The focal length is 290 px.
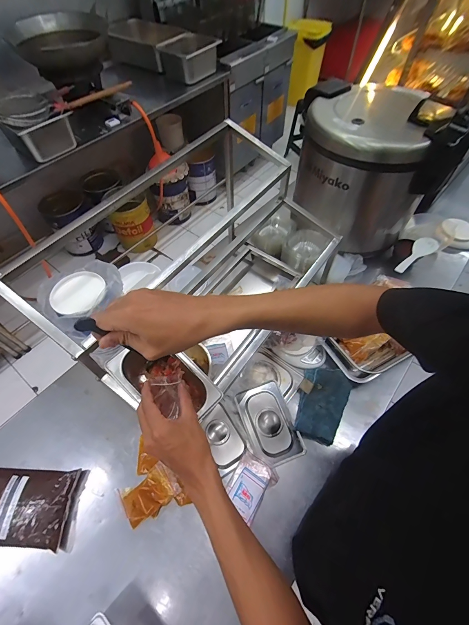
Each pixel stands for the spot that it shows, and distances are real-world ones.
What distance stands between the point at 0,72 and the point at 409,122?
1.832m

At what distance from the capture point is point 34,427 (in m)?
0.686

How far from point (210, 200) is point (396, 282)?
1987 millimetres

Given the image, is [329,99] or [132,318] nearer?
[132,318]

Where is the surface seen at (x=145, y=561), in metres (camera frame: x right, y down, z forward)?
(-0.173, 0.489, 0.542)

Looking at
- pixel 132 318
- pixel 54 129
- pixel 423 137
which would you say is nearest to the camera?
pixel 132 318

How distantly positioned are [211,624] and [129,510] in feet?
0.800

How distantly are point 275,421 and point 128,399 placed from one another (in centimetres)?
34.9

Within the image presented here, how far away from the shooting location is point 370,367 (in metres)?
0.736

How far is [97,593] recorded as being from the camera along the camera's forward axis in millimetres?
517

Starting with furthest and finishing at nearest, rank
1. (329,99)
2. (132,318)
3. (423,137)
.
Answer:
(329,99) → (423,137) → (132,318)

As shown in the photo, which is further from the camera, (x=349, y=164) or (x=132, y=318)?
(x=349, y=164)

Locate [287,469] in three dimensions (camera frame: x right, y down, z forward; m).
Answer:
(0.116, 0.343, 0.613)

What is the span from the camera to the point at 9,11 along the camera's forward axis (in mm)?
1483

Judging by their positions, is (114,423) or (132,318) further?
(114,423)

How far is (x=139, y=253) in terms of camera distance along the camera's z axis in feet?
7.192

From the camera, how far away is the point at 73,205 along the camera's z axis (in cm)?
233.6

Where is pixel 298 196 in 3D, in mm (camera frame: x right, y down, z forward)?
(190, -341, 890)

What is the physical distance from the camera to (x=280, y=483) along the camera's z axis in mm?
600

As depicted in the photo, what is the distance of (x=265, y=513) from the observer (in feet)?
1.889

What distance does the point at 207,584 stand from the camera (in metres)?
0.515

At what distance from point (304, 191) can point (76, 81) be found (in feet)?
5.420

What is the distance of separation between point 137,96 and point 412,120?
83.07 inches
